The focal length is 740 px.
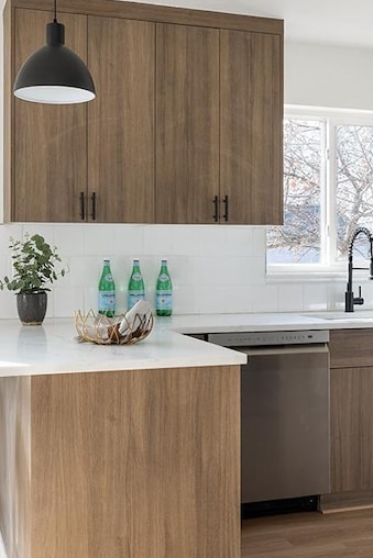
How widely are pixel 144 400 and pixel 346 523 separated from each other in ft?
5.71

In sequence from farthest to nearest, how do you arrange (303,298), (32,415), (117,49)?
(303,298) > (117,49) > (32,415)

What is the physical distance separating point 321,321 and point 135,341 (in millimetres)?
1392

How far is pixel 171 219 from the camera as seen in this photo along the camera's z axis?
3651 millimetres

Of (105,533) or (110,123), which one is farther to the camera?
(110,123)

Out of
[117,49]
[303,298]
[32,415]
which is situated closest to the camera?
[32,415]

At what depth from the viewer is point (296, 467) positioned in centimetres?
360

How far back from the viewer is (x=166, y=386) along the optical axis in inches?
91.9

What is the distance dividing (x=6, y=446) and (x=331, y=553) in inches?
57.8

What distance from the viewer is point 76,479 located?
7.33 feet

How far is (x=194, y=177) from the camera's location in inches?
145

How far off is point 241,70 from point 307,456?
6.44ft

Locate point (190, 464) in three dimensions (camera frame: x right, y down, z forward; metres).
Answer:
(0.01, 0.59, 2.37)

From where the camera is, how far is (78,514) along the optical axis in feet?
7.34

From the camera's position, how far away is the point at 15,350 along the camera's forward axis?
244cm

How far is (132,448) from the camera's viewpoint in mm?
2299

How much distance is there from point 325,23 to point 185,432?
102 inches

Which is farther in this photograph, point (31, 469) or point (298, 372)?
point (298, 372)

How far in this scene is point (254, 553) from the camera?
10.5 ft

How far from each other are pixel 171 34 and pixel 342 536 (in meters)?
2.52

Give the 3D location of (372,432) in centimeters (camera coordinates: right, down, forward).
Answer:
(94, 78, 379)

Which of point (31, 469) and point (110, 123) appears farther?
point (110, 123)

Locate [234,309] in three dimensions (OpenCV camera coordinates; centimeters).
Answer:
(27, 17, 418)
